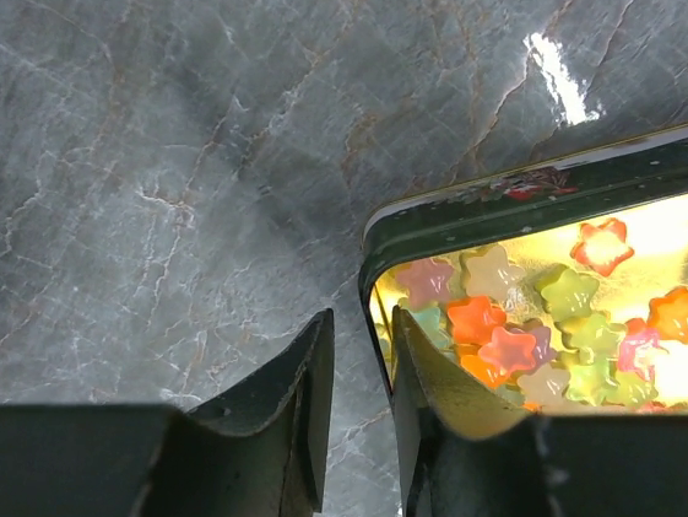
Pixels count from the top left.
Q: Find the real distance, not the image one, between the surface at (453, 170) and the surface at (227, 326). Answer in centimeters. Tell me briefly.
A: The distance of the surface at (453, 170) from the surface at (227, 326) is about 10.7 centimeters.
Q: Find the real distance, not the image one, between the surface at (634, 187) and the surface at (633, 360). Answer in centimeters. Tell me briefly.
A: The distance of the surface at (634, 187) from the surface at (633, 360) is about 8.5 centimeters.
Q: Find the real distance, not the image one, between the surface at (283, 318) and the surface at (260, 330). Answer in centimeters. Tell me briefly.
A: The distance of the surface at (283, 318) from the surface at (260, 330) is about 1.1 centimeters.
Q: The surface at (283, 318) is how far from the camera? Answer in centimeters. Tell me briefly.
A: The surface at (283, 318) is at a depth of 19.4 centimeters.
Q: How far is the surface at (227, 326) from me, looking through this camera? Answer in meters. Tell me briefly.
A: Along the camera's viewing axis, the surface at (227, 326) is 0.196 meters out.
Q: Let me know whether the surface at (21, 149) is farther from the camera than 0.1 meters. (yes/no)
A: yes
